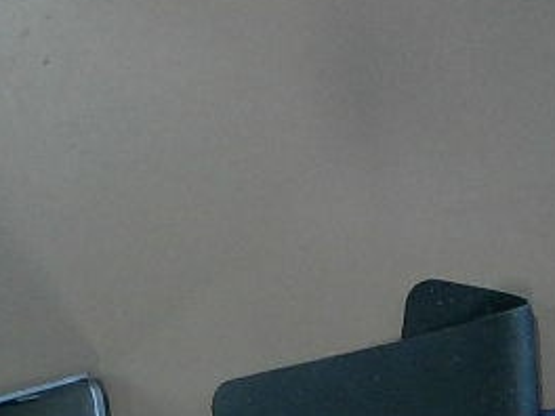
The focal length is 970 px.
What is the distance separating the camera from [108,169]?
441mm

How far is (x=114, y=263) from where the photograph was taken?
1.434 ft

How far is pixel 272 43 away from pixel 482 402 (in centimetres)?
16.5

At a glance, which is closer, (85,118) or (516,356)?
(516,356)

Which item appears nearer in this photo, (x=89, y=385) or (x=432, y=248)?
(x=432, y=248)

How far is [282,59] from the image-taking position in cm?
39.0

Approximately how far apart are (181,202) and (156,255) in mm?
26

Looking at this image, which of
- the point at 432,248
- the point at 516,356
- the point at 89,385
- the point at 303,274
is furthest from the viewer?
the point at 89,385

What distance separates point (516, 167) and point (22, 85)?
255 millimetres

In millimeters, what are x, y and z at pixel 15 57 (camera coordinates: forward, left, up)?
(479, 126, 73)

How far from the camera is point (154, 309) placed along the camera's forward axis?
42.2 cm

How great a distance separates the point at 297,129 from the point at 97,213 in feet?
0.37

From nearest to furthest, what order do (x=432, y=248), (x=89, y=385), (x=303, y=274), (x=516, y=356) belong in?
1. (x=516, y=356)
2. (x=432, y=248)
3. (x=303, y=274)
4. (x=89, y=385)

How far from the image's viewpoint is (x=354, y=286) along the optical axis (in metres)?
0.37

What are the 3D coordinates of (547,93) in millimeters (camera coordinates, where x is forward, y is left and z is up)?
(326, -92, 39)

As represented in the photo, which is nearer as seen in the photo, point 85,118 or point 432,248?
point 432,248

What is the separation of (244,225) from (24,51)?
158 mm

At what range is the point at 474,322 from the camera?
1.067 feet

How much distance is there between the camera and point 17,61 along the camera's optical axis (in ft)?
1.57

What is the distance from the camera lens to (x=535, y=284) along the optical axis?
0.33 m

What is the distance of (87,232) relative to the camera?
0.45 m

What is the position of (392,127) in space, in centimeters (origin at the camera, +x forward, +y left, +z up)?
(36.0, -4.3, 3.0)

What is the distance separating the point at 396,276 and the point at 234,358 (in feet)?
0.27
